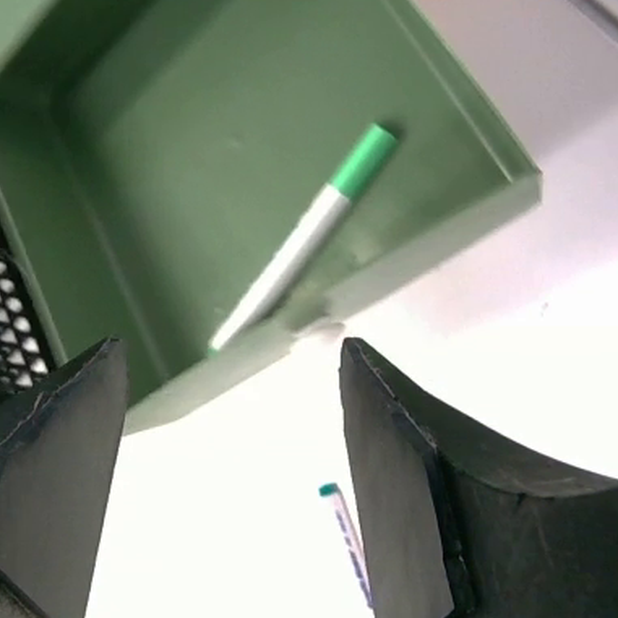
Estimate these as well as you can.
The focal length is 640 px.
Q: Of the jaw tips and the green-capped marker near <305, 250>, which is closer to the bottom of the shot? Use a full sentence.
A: The jaw tips are nearer the bottom of the shot than the green-capped marker near <305, 250>.
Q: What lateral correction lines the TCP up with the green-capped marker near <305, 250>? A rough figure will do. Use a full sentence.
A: In the left-right direction, the green-capped marker near <305, 250> is displaced from the claw by 3 centimeters to the right.
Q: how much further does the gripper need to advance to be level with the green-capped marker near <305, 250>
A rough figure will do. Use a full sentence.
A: The axial distance from the jaws to the green-capped marker near <305, 250> is 9 centimeters.
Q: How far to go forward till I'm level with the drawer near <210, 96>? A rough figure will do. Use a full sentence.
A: The axial distance from the jaws to the drawer near <210, 96> is 17 centimeters.
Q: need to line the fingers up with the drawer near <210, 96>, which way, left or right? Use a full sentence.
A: To grasp the drawer near <210, 96>, the jaws have to slide left.
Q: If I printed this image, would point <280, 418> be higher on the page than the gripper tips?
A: No.
